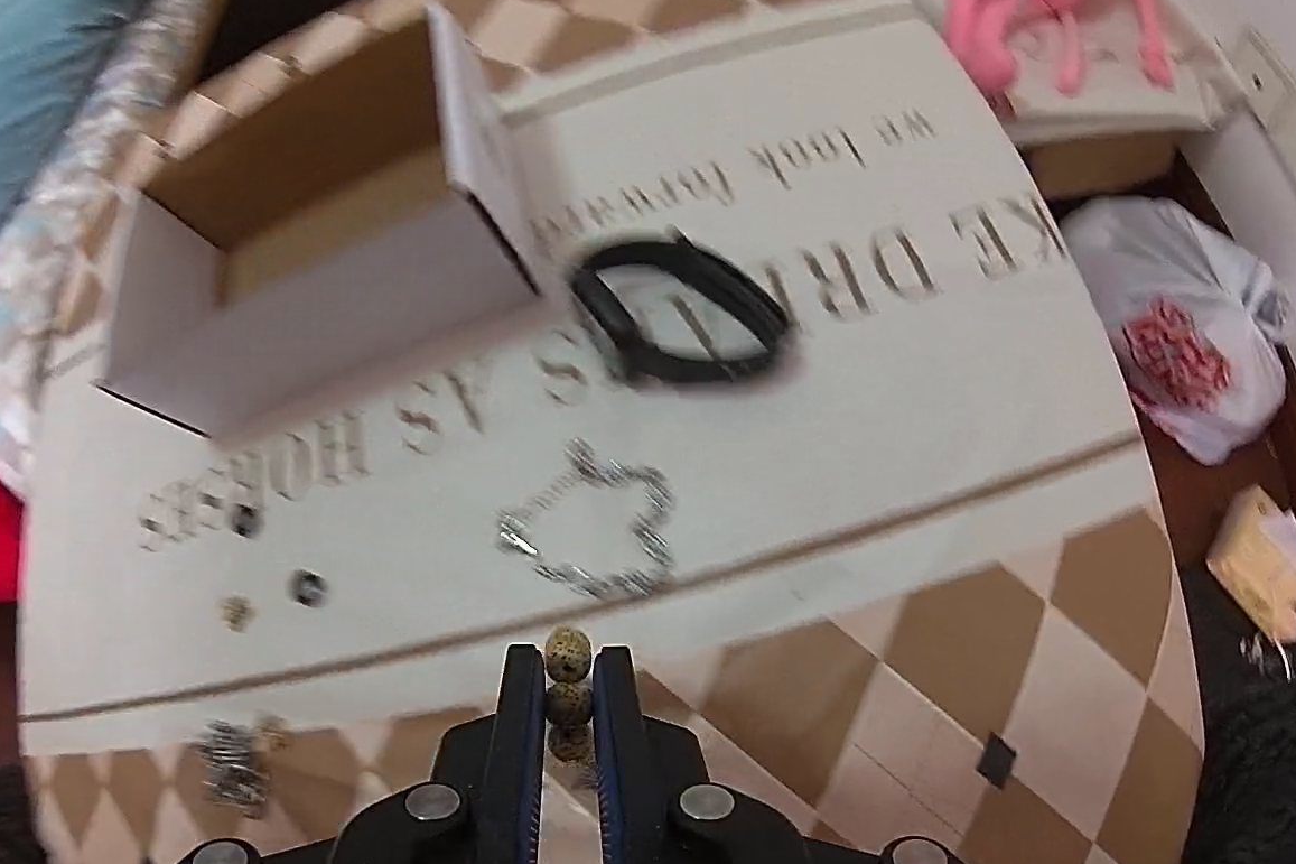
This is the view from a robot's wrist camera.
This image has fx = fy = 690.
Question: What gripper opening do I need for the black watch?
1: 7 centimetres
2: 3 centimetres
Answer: 1

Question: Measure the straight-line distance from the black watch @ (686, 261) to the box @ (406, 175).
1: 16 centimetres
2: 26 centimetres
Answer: 1

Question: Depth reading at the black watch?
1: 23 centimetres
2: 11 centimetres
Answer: 1

